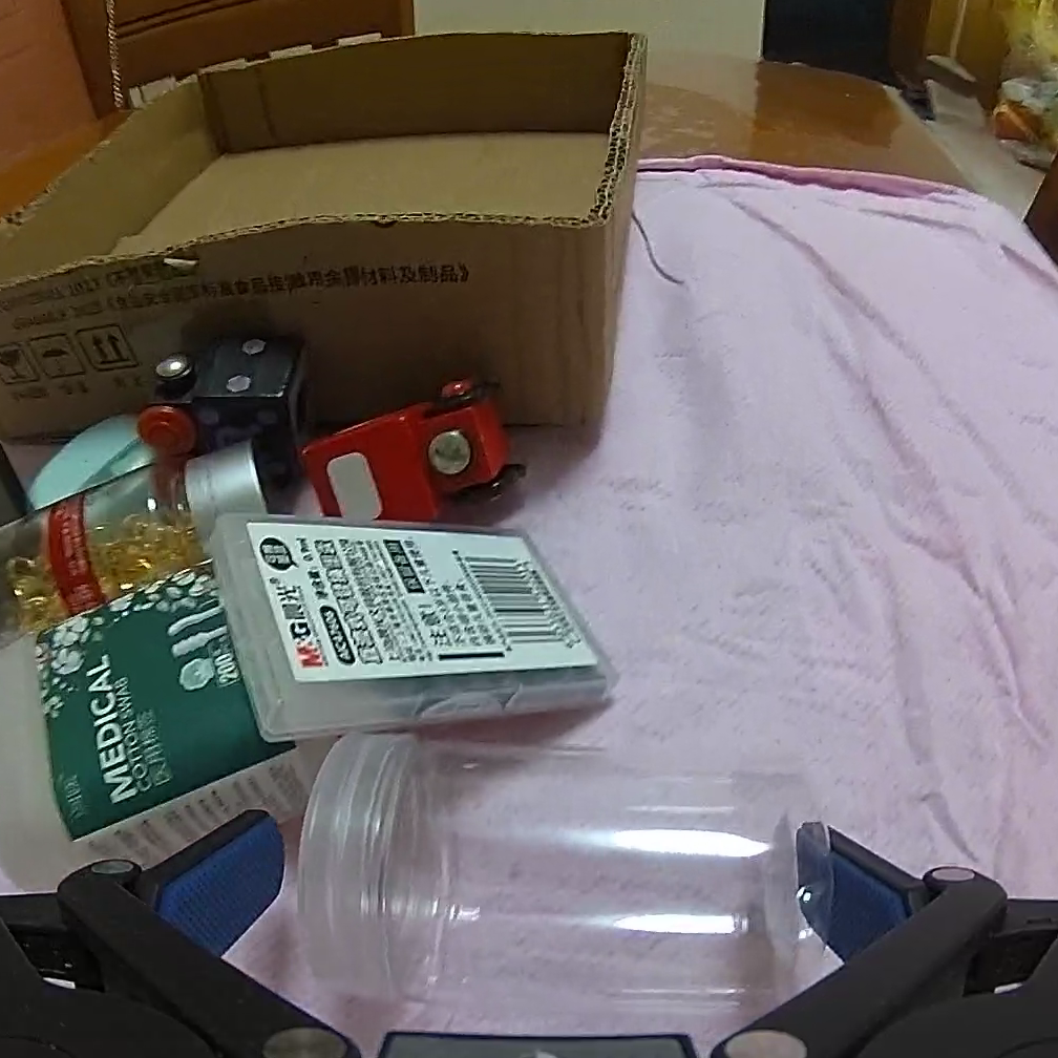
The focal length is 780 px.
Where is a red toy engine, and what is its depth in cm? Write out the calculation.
Pixel: (397, 464)
Edge pixels: (391, 413), (435, 518)
Apparent span = √((435 - 391)² + (518 - 413)²) = 114 px
True span ≈ 2.9 cm
Depth = focal length · true span / apparent span = 780 · 2.9 / 114 = 19.8 cm
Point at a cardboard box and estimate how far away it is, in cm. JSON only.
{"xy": [339, 223], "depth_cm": 17.9}
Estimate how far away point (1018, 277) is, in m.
0.293
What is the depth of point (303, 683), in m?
0.141
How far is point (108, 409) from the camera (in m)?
0.245
